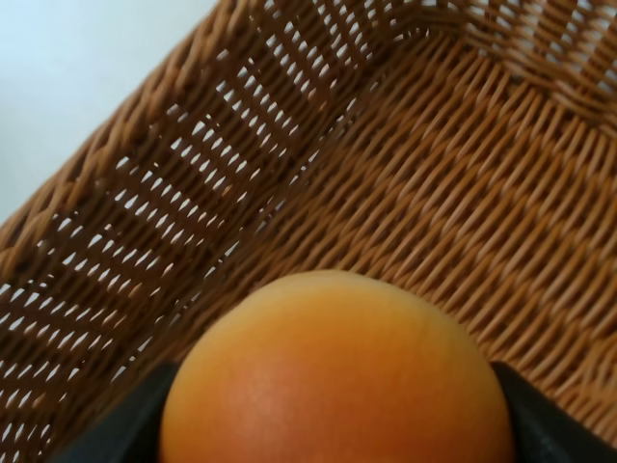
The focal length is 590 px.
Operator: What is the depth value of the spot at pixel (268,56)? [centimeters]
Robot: It's about 20.6 cm away.
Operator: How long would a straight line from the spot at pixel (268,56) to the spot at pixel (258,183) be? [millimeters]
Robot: Close to 49 mm.
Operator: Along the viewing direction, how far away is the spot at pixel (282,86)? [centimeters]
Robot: 21.8 cm from the camera.
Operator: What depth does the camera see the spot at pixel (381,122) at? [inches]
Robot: That's 9.2 in.
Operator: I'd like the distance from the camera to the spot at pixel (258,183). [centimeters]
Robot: About 23.0 cm.
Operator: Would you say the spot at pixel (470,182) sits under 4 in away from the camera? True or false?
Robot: False.
